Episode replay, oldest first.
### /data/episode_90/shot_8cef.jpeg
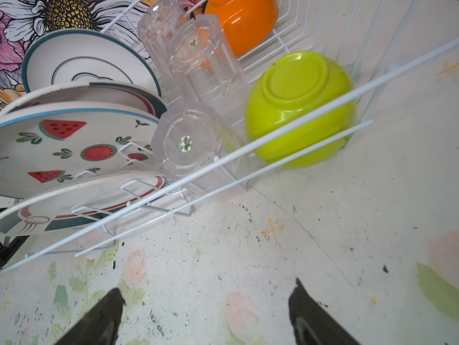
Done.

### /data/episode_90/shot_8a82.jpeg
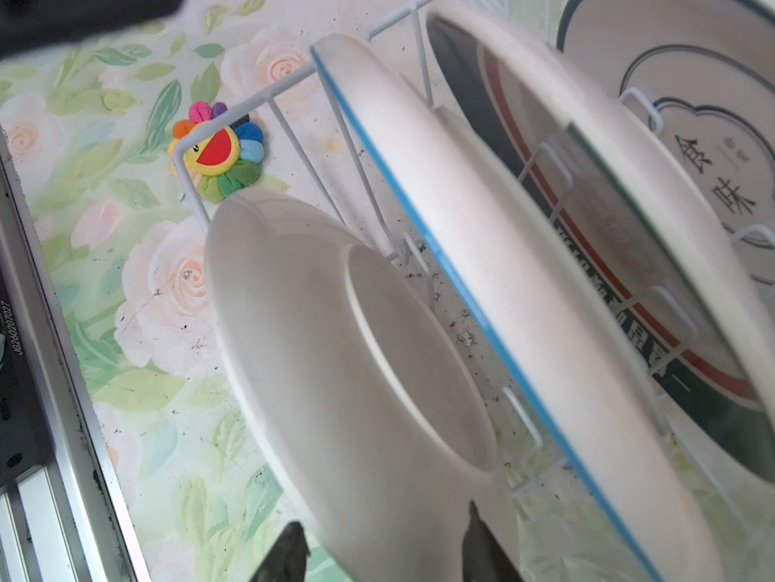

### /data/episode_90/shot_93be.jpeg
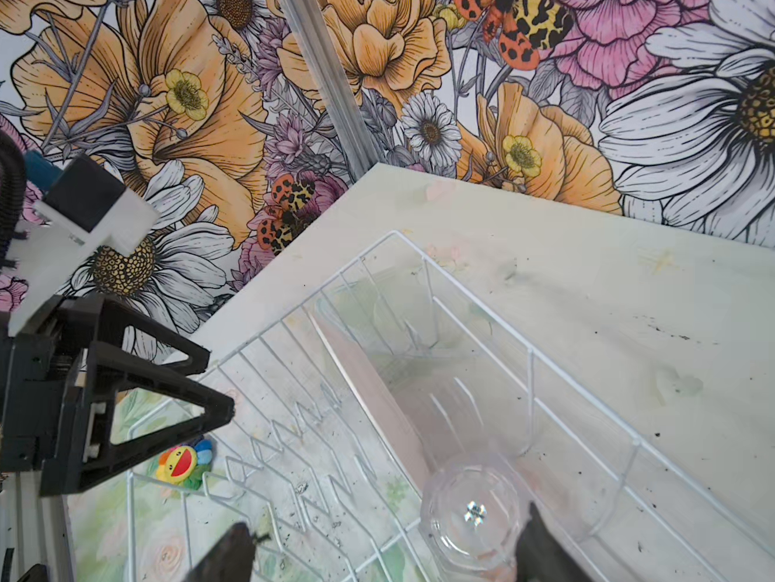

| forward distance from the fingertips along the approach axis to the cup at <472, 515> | 0.09 metres. |
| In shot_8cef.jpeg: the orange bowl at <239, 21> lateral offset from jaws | Right 0.05 metres. |
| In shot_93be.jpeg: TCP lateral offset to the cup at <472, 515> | Right 0.05 metres. |
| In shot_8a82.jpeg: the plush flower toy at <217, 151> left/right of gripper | Left. |
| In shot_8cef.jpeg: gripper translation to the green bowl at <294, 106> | Right 0.08 metres, up 0.07 metres and forward 0.11 metres. |
